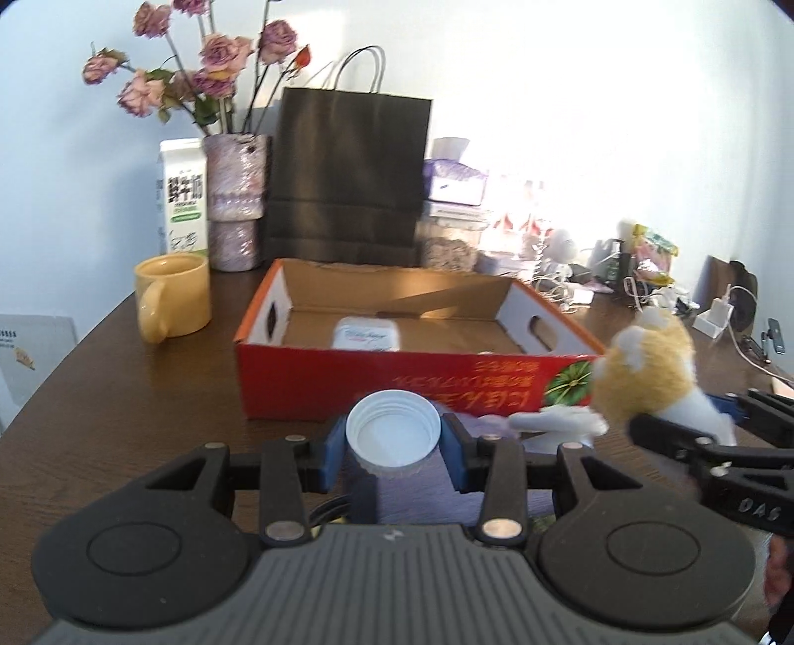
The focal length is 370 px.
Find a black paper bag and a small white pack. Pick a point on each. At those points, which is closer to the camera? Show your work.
Black paper bag: at (347, 173), depth ≈ 57.3 cm
Small white pack: at (365, 335), depth ≈ 34.4 cm
Depths: 34.4 < 57.3
Answer: small white pack
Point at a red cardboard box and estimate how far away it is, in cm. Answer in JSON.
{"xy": [317, 382], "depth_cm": 27.0}
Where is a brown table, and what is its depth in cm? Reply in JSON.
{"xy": [148, 397], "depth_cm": 28.1}
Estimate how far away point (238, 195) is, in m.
0.542
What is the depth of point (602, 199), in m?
0.774
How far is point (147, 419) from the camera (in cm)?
25.6
